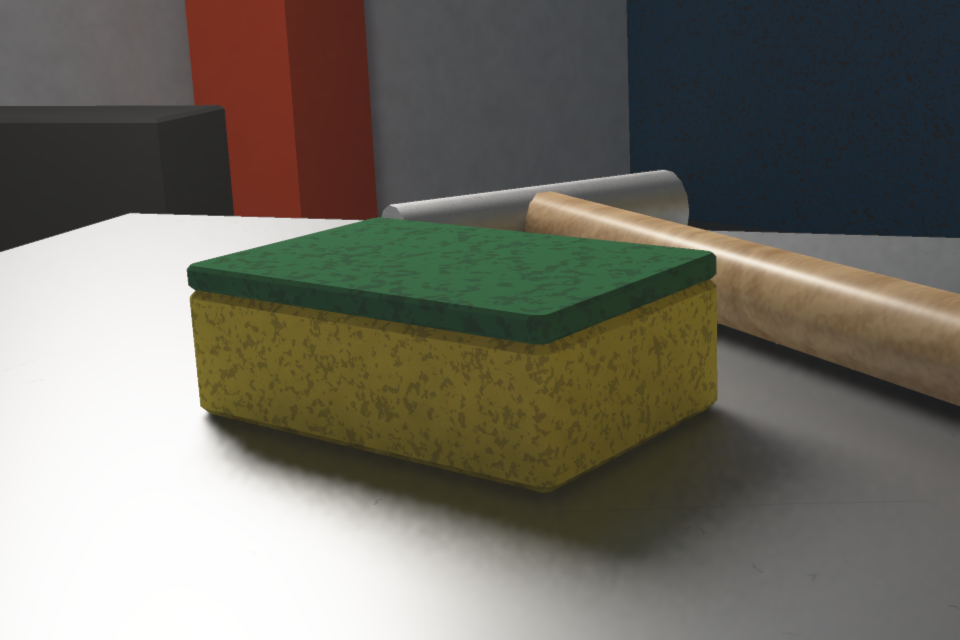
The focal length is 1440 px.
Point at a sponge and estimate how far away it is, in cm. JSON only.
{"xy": [460, 344], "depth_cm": 29.6}
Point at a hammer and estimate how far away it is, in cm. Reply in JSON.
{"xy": [748, 276], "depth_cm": 38.4}
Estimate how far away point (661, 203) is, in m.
0.515
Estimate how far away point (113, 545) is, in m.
0.277
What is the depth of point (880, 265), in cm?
48.0
